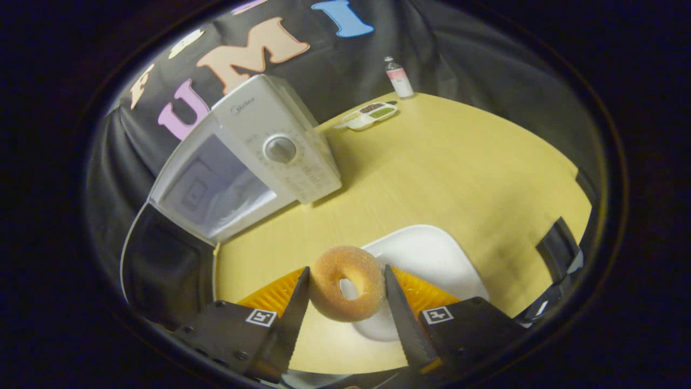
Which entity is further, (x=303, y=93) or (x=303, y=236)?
(x=303, y=93)

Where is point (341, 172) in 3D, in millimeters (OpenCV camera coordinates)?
(-10, -59, 348)

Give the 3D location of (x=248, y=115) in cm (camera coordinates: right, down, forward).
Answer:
(-12.3, -11.8, 16.8)

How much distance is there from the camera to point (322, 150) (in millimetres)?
274

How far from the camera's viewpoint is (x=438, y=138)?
11.64 inches

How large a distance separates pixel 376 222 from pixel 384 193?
5.9 cm

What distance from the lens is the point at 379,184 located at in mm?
281

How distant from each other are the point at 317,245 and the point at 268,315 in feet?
0.63

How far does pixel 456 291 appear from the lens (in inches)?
4.96

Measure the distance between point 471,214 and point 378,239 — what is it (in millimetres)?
127

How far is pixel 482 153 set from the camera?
22.5 centimetres

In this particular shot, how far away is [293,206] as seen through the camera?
0.34 m

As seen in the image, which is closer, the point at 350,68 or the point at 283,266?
the point at 283,266

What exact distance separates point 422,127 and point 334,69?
0.43 metres

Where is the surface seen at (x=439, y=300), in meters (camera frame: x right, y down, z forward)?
(0.058, 0.072, 0.078)

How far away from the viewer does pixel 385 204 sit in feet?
0.82

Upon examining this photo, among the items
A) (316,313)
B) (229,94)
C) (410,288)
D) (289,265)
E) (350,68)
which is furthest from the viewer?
(350,68)

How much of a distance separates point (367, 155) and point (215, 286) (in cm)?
51.7

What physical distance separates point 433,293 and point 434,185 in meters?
0.19

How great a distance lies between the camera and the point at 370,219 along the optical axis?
0.804ft

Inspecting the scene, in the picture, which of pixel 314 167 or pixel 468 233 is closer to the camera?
pixel 468 233

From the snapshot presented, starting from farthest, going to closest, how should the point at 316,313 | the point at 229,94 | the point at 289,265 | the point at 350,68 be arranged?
the point at 350,68, the point at 289,265, the point at 316,313, the point at 229,94

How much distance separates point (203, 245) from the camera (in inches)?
12.85
